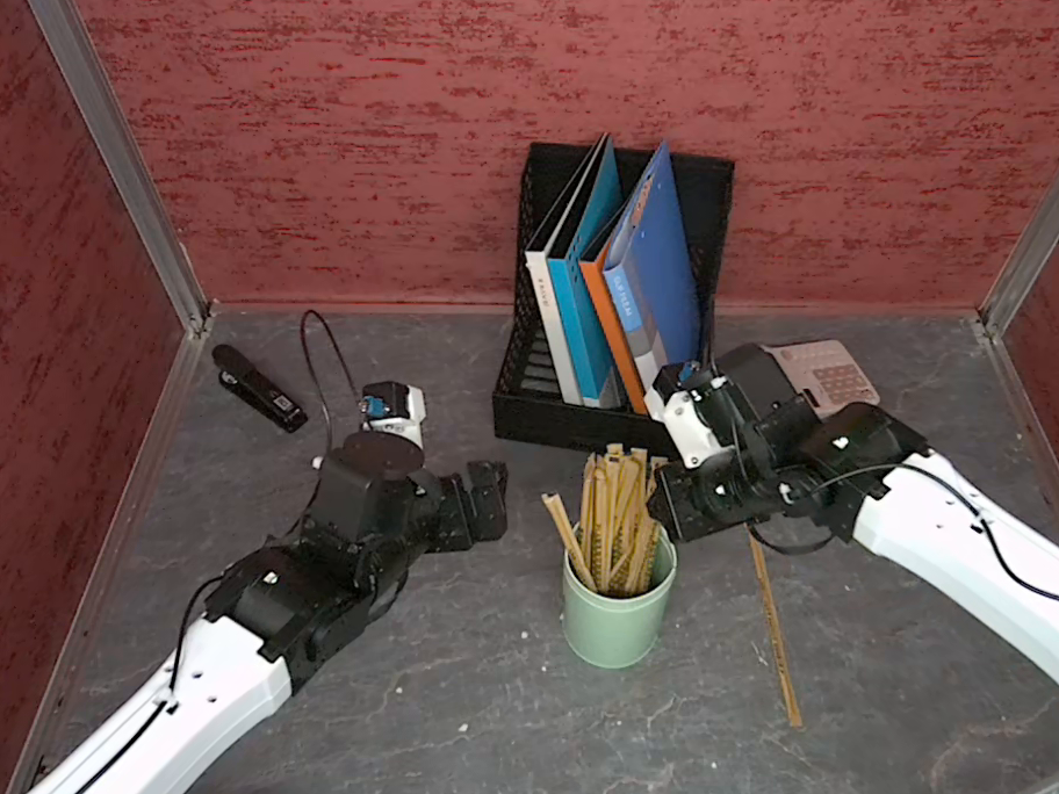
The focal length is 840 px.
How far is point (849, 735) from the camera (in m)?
0.859
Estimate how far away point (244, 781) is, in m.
0.827
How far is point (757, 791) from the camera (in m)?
0.824
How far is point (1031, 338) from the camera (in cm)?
120.0
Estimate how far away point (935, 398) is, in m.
1.136
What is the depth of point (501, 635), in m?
0.922
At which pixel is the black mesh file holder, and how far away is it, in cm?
(528, 395), 115.4 cm
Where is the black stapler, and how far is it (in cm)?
(235, 367), 111.2 cm
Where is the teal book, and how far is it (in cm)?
(603, 204), 92.5 cm
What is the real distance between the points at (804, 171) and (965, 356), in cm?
36.6
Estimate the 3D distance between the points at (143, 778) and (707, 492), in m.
0.430
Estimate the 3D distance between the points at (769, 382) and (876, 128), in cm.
57.5
